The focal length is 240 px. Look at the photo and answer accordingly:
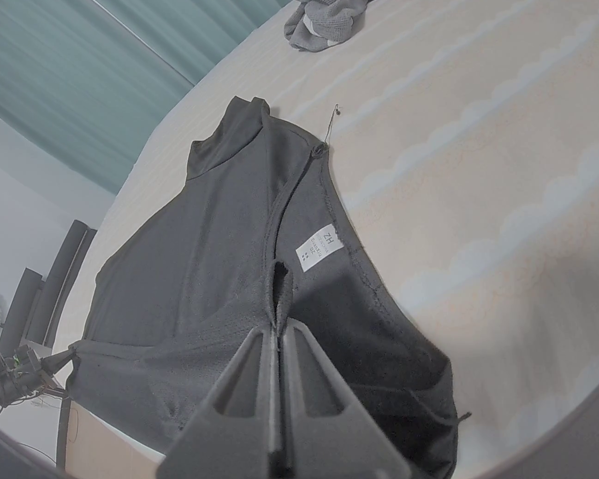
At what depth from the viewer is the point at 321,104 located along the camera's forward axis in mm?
233

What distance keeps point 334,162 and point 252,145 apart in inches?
5.34

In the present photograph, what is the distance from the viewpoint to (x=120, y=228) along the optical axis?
56.0 centimetres

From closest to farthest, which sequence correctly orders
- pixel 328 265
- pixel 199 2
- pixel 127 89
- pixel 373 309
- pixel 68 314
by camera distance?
pixel 373 309 < pixel 328 265 < pixel 68 314 < pixel 199 2 < pixel 127 89

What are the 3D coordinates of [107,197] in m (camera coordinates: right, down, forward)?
(-2.094, -0.393, 2.082)

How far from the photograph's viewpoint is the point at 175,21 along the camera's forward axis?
37.34 inches

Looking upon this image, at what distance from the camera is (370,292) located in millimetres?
130

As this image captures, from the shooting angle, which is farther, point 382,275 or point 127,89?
point 127,89

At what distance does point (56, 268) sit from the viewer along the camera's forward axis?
146.4 centimetres

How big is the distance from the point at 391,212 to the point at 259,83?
391 millimetres

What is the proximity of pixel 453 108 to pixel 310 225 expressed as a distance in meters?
0.135

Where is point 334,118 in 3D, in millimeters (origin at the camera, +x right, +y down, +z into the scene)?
(36, -115, 211)

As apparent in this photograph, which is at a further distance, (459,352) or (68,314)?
(68,314)

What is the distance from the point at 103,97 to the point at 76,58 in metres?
0.377

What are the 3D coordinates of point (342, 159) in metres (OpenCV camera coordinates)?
(0.036, -0.063, 0.185)

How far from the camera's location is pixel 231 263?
206mm

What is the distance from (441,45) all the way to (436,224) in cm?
18.2

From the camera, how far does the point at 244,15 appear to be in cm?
100.1

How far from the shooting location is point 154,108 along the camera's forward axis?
1.427 meters

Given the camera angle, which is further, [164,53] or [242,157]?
[164,53]

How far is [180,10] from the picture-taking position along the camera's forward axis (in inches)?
35.49

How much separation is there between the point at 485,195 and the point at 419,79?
0.123 metres

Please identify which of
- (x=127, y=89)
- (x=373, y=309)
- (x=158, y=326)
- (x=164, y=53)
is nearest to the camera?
(x=373, y=309)
